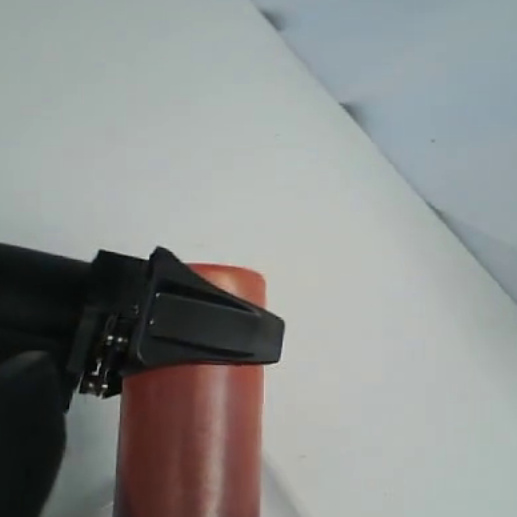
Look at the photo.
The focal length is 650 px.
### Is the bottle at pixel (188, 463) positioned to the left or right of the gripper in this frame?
Left

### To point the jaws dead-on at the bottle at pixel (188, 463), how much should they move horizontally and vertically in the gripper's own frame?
Left: 48 millimetres, down: 119 millimetres

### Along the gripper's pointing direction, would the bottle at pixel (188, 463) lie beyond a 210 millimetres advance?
No

